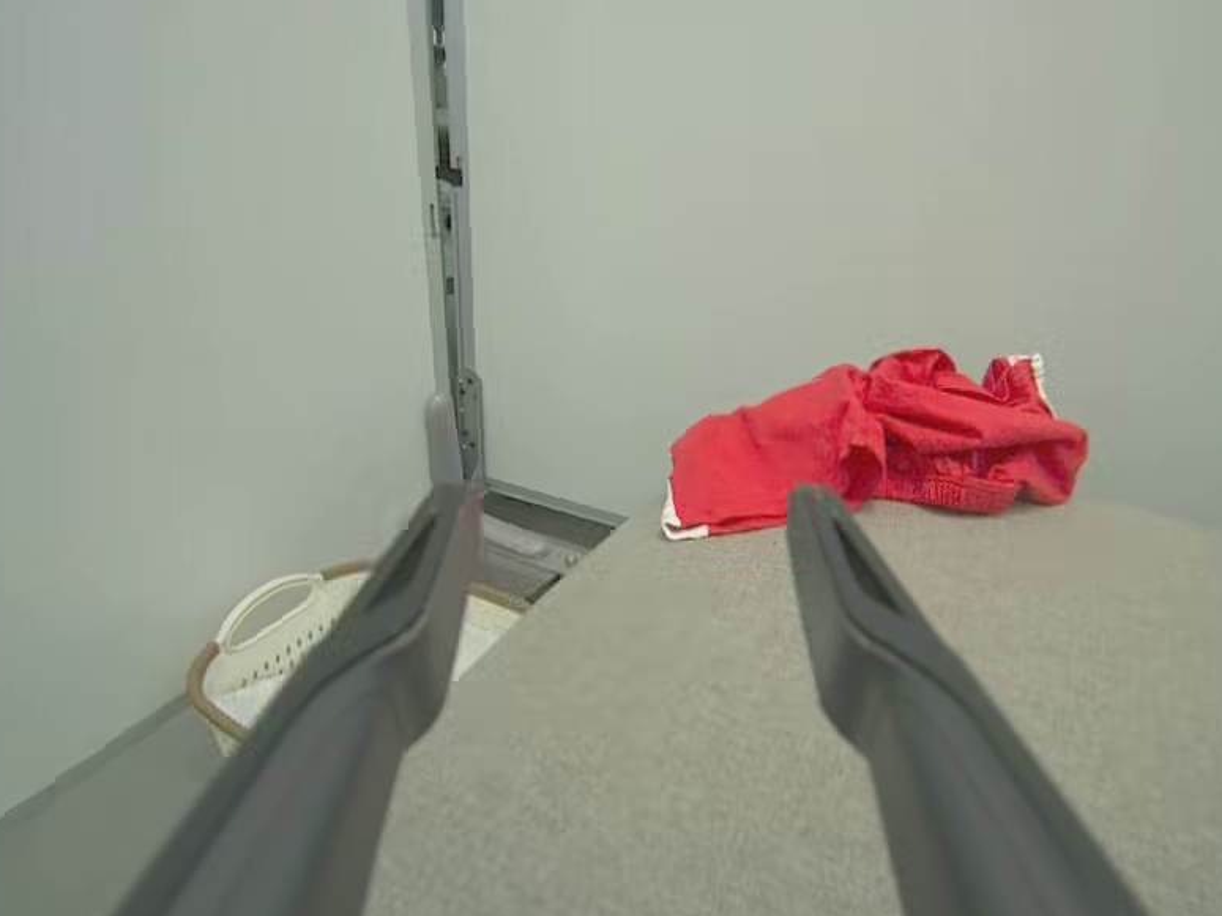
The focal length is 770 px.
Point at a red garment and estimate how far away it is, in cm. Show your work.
Position in the image: (907, 434)
Opposite edges: (672, 452), (1071, 422)
Apparent size = √((1071 − 672)² + (452 − 422)²) = 400 px
Physical size ≈ 24.8 cm
Depth = focal length × physical size / apparent size = 770 × 24.8 / 400 = 47.7 cm
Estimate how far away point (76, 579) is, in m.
0.589
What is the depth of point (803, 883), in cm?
24.9
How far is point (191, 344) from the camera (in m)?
0.634
